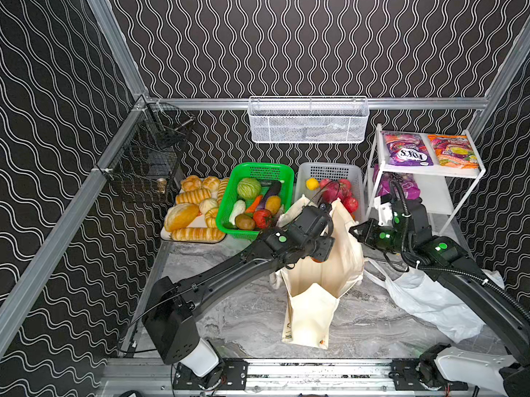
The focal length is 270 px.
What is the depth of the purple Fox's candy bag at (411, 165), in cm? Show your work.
Endpoints: (389, 165), (433, 165)
Real span ≈ 13.2 cm
Span in pixels = 433 − 389 = 44 px
Depth = focal length × real span ÷ span in pixels = 270 × 13.2 ÷ 44 = 81.0 cm
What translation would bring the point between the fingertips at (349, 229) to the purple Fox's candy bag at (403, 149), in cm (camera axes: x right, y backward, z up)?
16.9, -4.6, 23.6
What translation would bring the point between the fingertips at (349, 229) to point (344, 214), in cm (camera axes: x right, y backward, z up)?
-1.0, -2.7, 4.2
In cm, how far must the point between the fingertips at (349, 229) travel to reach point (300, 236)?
22.1
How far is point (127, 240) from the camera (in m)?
0.867
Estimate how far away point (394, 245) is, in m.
0.620
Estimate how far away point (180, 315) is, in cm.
41.4
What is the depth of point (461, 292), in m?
0.496
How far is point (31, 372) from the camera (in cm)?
55.2
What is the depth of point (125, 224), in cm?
85.9
